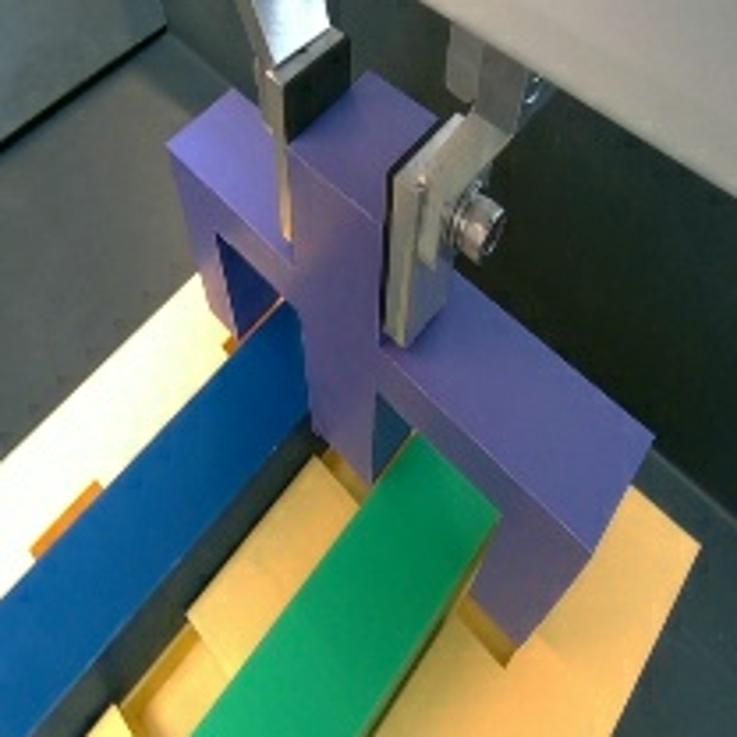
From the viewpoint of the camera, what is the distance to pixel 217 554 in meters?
0.208

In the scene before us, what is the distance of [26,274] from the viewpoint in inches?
13.46

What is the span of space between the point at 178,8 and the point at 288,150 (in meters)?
0.367

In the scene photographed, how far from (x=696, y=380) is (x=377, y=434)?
0.567 feet

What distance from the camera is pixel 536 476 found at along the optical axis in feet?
0.447

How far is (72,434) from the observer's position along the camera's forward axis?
23.5cm

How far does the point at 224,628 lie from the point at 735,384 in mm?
234

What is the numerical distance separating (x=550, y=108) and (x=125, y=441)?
0.228 m

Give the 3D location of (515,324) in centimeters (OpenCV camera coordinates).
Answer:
(4.0, -0.9, 15.6)

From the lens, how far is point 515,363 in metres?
0.150

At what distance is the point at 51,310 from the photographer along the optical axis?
1.084 ft

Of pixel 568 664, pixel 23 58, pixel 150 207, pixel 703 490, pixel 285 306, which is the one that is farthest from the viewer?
pixel 23 58

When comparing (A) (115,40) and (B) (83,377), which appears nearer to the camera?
(B) (83,377)

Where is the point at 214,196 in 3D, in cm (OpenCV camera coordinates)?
(-5.1, -4.2, 17.9)

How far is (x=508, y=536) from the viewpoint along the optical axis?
15.3 centimetres

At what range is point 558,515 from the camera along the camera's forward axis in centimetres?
13.2

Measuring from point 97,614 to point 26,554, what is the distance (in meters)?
0.059

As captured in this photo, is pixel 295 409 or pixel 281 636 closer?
pixel 281 636

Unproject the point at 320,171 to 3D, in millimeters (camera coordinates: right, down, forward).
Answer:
(-12, -35, 132)

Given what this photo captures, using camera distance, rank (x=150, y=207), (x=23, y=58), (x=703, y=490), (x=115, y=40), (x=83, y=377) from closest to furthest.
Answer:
(x=703, y=490)
(x=83, y=377)
(x=150, y=207)
(x=23, y=58)
(x=115, y=40)

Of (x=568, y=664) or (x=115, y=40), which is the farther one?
(x=115, y=40)

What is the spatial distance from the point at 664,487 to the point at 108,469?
26.8cm

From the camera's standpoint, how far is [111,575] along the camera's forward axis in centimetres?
18.3
